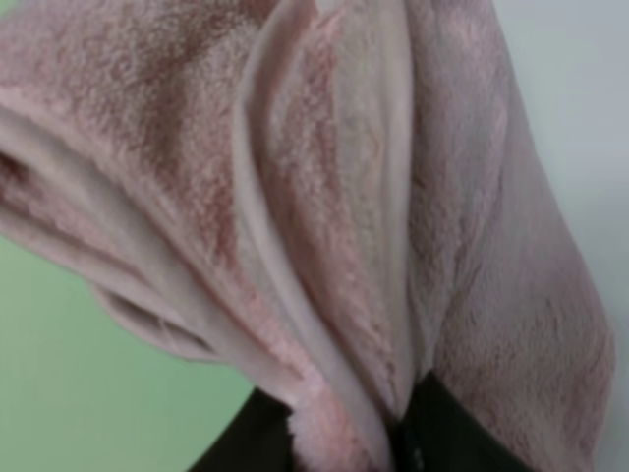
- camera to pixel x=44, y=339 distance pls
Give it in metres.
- 0.279m
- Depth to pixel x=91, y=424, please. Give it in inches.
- 11.1in
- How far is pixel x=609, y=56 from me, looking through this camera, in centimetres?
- 29.0cm
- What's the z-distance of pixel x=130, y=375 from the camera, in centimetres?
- 28.2cm
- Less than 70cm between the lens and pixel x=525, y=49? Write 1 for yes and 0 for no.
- 1
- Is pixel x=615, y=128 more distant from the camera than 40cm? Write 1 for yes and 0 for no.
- 0
